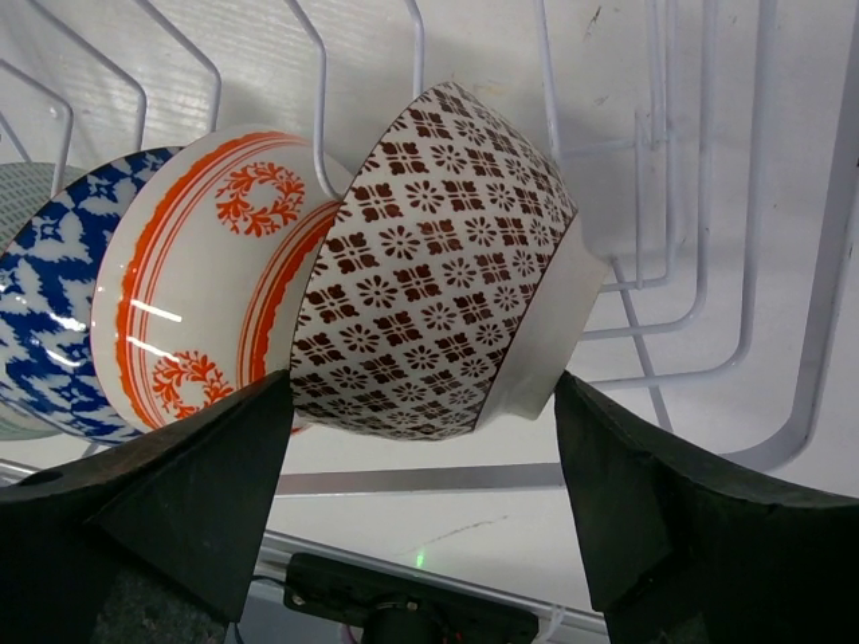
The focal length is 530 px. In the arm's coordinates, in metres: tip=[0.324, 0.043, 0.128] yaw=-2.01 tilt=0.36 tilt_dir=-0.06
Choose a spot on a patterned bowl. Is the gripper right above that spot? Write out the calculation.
Patterned bowl: at (451, 227)
Going straight down, the gripper lands at: (421, 384)
Offset right in the image ≈ 0.009 m
Offset up in the image ≈ 0.049 m
Image right, in the arm's axes = (cos(yaw), sin(yaw)) = (cos(-2.01), sin(-2.01)) = (-0.425, -0.905)
Image up, in the arm's axes = (-sin(yaw), cos(yaw)) = (0.905, -0.425)
Move = offset right * image right + offset up * image up = 0.009 * (-0.425, -0.905) + 0.049 * (0.905, -0.425) = (0.041, -0.029) m
Target = tip + move = (0.324, 0.043) + (0.041, -0.029) = (0.365, 0.014) m
Length of the move = sqrt(0.041^2 + (-0.029)^2) = 0.050 m
Lined up (within 0.02 m)? 0.050 >= 0.02, so no
